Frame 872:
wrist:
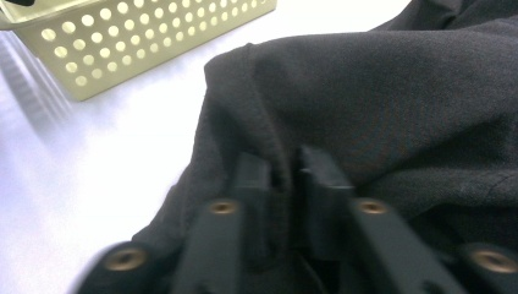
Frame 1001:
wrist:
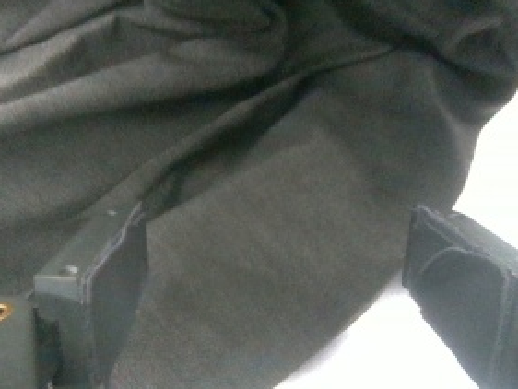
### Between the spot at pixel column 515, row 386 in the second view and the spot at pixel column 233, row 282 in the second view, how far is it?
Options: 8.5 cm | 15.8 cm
8.5 cm

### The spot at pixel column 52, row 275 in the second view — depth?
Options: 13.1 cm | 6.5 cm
6.5 cm

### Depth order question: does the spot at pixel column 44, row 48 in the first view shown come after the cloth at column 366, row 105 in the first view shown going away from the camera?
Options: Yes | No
Yes

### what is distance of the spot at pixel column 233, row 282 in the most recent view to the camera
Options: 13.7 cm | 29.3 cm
13.7 cm

